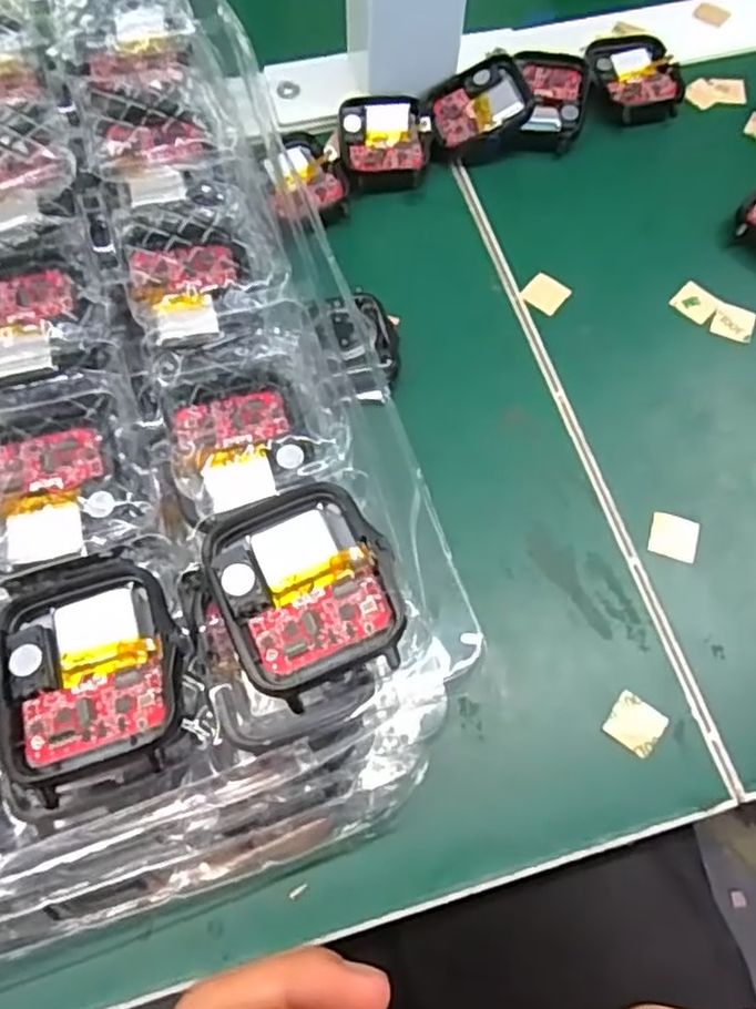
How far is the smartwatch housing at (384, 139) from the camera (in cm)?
30.9
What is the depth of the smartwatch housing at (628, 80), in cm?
32.9
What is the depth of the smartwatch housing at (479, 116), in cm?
31.4
